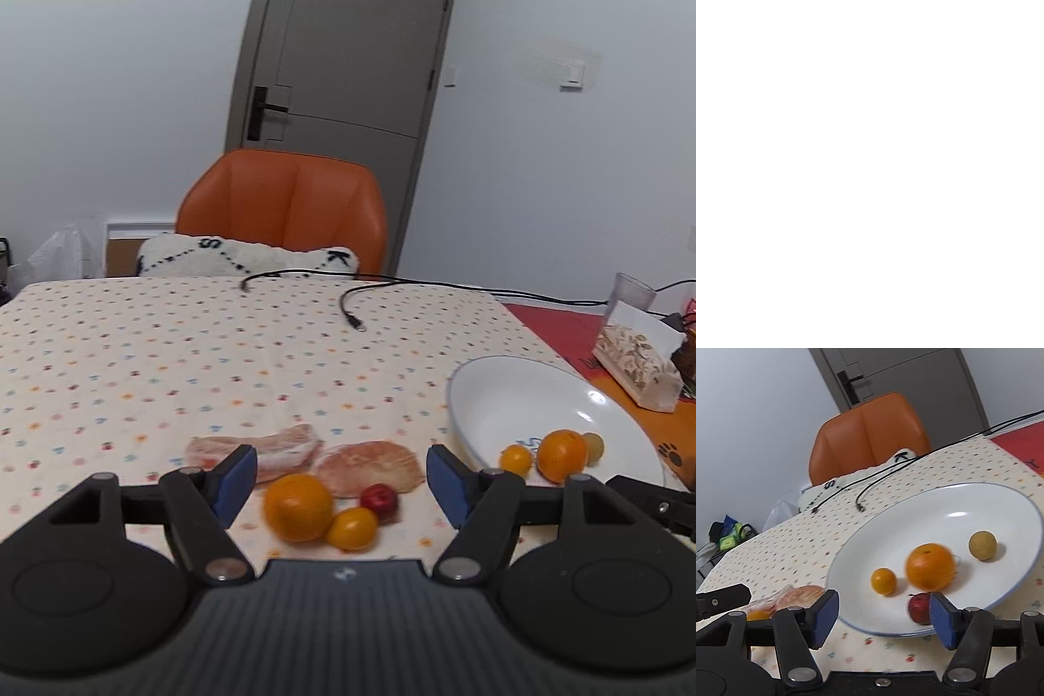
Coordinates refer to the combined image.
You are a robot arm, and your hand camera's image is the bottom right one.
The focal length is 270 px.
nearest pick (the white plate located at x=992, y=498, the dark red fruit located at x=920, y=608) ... dark red fruit
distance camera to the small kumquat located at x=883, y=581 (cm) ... 24.7
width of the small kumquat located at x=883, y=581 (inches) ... 1.0
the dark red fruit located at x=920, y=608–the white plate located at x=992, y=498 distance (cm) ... 14.6
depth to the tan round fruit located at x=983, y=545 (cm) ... 22.6
